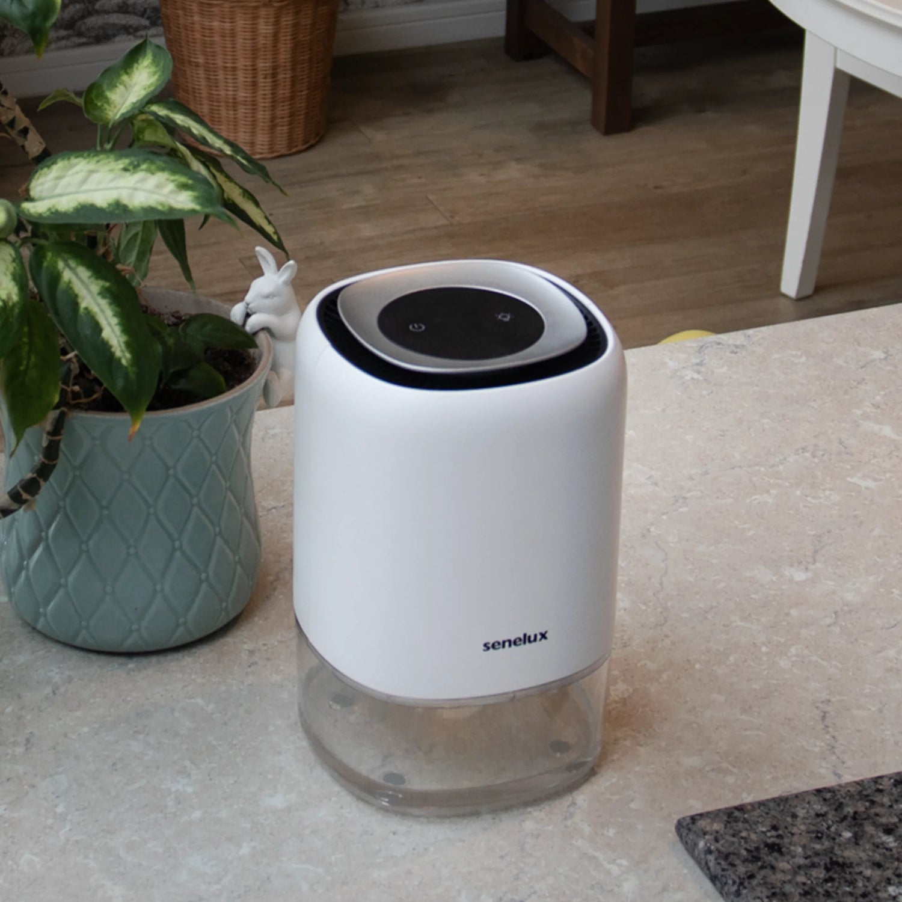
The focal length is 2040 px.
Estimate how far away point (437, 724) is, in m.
1.011
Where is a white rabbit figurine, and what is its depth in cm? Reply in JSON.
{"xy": [272, 317], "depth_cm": 109.0}
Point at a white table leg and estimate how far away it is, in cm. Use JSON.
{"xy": [813, 165], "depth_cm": 277.8}
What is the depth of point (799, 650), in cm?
110.5
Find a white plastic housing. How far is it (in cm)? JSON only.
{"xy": [456, 524], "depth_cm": 89.9}
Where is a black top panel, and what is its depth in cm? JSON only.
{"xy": [454, 378], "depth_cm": 88.8}
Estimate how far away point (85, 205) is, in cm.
89.1
